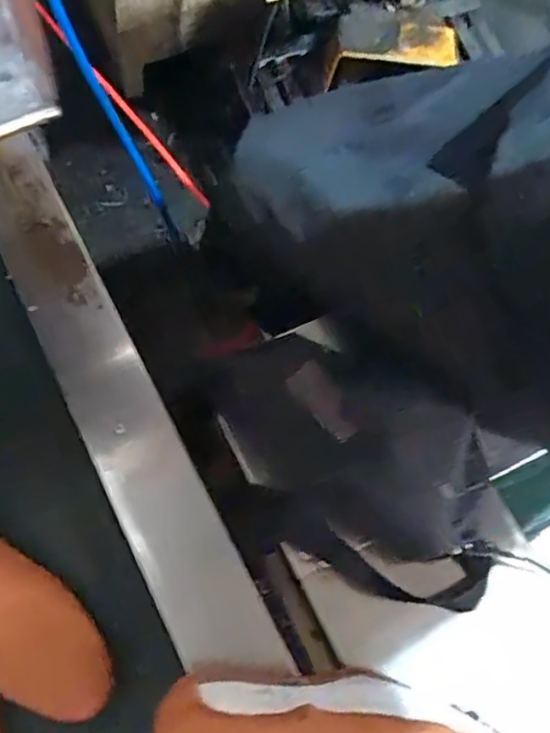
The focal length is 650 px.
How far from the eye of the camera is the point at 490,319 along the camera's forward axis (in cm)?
61.9

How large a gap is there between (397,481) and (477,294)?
186mm

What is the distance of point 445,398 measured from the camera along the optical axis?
2.037 ft

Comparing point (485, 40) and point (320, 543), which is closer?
point (320, 543)

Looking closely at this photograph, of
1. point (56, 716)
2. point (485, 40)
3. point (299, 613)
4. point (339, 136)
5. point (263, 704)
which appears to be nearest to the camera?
point (263, 704)

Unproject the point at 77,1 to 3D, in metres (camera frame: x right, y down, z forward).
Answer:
(-0.409, -0.750, 1.291)

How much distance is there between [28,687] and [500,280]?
0.54 metres

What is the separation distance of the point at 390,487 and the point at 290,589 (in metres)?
0.13

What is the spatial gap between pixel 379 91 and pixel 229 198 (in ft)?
0.90

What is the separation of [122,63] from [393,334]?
45.47 inches

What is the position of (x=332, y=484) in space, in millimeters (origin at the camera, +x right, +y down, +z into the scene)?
(50, 109, 618)

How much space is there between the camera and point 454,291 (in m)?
0.62

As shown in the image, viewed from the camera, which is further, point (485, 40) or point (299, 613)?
point (485, 40)

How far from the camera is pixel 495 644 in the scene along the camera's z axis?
638mm

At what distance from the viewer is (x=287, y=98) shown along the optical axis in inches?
55.79

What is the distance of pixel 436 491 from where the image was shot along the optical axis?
0.60 m

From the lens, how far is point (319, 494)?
24.31 inches

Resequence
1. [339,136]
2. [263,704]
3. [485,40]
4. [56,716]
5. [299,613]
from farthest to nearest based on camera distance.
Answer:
[485,40]
[339,136]
[299,613]
[56,716]
[263,704]

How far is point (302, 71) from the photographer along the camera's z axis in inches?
54.83

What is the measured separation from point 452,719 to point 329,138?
1.878 ft

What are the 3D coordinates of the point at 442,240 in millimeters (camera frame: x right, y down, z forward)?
(151, -117, 618)

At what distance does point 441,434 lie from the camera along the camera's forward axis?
2.016ft

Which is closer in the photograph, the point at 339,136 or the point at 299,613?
the point at 299,613
